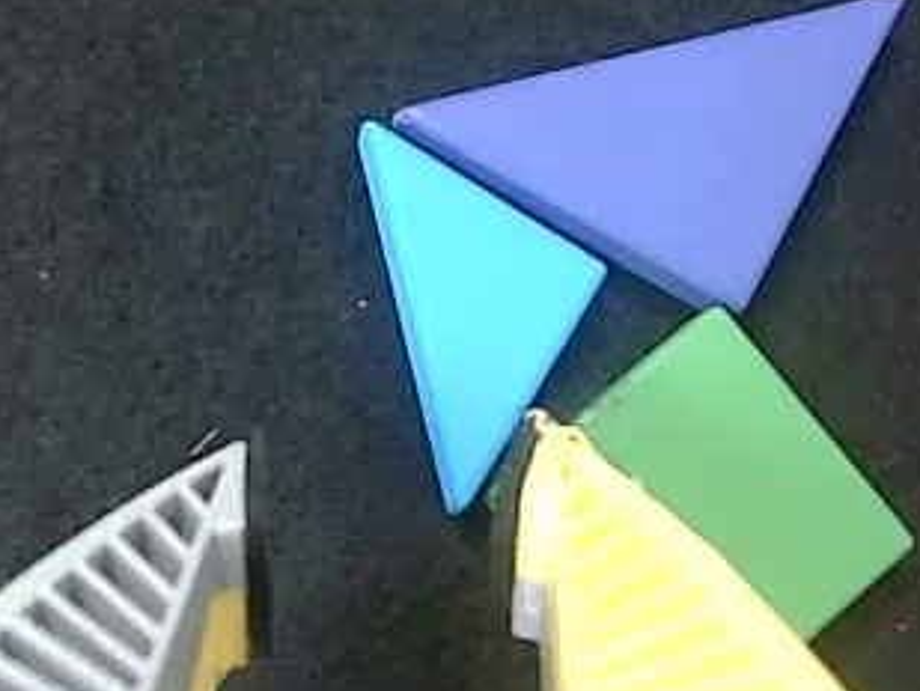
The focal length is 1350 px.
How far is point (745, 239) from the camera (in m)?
0.16
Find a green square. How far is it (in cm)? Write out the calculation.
Position in the image: (748, 466)
Edge pixels: (642, 361), (853, 600)
Size in the image = √((853 − 642)² + (600 − 361)²) = 319 px
True size ≈ 3.5 cm
Distance = focal length × true size ÷ size in the image = 1350 × 3.5 ÷ 319 = 14.8 cm
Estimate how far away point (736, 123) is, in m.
0.16
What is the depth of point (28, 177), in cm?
16.6
